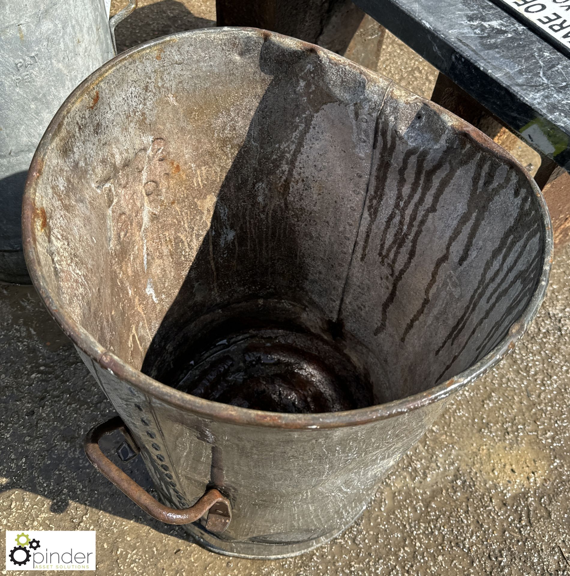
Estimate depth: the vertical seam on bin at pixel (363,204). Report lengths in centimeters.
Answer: Depth: 102.6 centimeters.
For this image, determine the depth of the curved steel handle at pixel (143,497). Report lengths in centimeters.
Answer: Somewhere near 79.6 centimeters.
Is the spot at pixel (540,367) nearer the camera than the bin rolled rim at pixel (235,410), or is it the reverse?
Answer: The bin rolled rim at pixel (235,410) sits closer.
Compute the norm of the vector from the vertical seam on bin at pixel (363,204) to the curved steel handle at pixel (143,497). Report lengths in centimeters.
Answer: About 43.5 centimeters apart.
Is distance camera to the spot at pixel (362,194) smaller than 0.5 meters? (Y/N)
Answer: N
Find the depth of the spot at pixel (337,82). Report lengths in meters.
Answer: Depth: 0.949 meters.
